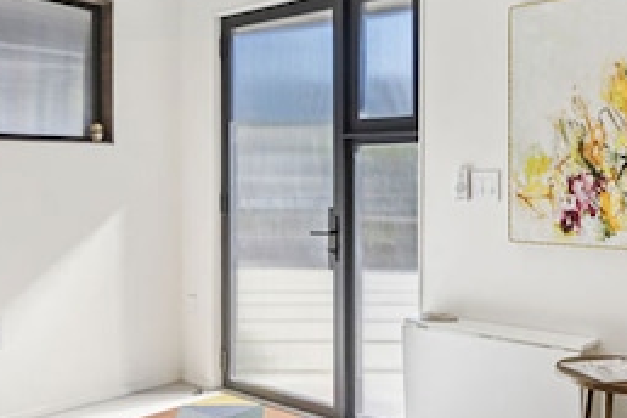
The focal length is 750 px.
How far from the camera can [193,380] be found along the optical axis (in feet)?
15.2

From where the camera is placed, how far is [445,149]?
11.3ft

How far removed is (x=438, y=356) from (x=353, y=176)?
1.09 m

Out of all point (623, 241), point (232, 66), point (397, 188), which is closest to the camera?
point (623, 241)

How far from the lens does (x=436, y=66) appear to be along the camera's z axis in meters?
3.47

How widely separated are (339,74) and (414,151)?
1.96 ft

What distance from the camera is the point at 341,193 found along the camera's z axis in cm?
392

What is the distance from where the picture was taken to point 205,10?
14.8 feet

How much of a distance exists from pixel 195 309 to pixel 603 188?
2.63 m

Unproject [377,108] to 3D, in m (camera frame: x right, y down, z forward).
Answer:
(0.33, -0.51, 3.80)

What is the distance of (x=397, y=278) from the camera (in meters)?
3.76

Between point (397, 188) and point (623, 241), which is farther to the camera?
point (397, 188)

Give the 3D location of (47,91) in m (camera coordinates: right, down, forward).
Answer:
(-1.47, -0.65, 4.14)

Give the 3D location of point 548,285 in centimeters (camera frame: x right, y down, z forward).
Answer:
(99, 32, 315)

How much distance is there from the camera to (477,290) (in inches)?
133

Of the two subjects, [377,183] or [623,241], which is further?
[377,183]

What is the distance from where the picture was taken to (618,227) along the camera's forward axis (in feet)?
9.51

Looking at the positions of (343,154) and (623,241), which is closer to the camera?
(623,241)

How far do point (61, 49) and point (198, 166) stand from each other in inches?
40.4

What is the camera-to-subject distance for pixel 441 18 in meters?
3.44

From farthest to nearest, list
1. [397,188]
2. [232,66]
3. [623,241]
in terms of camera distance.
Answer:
[232,66], [397,188], [623,241]

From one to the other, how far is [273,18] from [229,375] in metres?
2.12

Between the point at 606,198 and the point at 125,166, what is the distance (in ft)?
8.86
